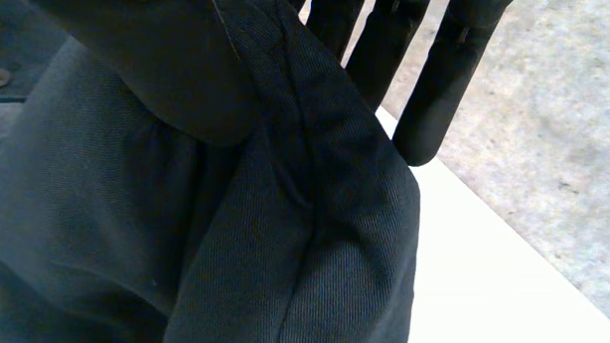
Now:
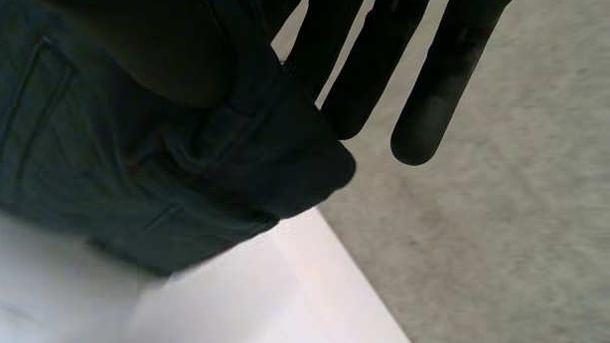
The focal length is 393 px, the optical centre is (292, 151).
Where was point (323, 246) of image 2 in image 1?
[468, 203]
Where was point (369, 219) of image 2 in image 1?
[507, 168]
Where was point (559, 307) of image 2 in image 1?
out of view
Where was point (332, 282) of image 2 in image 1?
[489, 238]
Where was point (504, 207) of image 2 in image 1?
out of view
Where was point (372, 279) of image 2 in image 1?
[518, 230]
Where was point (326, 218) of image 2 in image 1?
[456, 175]
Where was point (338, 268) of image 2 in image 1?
[488, 224]
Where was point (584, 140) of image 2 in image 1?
out of view
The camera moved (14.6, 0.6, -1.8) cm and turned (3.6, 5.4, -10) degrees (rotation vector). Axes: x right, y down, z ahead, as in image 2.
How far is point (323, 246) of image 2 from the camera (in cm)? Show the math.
Match in image 1: (468, 203)
Lens distortion: small
Corrected for the turn = (468, 203) rotated by (-3.6, -5.4, 10) degrees = (414, 252)
Parallax in x = 414 - 323 = 91 px
Pixels from centre = 414 - 292 = 122 px
Depth = (focal length × move right - pixels from centre × move ahead) / parallax = (393 × 14.6 - 122 × (-1.8)) / 91 = (5737.8 - (-219.6)) / 91 = 5957.4 / 91 = 65.5 cm
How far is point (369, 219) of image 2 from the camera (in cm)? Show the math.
Match in image 1: (507, 168)
Lens distortion: small
Corrected for the turn = (507, 168) rotated by (-3.6, -5.4, 10) degrees = (455, 224)
Parallax in x = 455 - 369 = 86 px
Pixels from centre = 455 - 292 = 163 px
Depth = (focal length × move right - pixels from centre × move ahead) / parallax = (393 × 14.6 - 163 × (-1.8)) / 86 = (5737.8 - (-293.4)) / 86 = 6031.2 / 86 = 70.1 cm
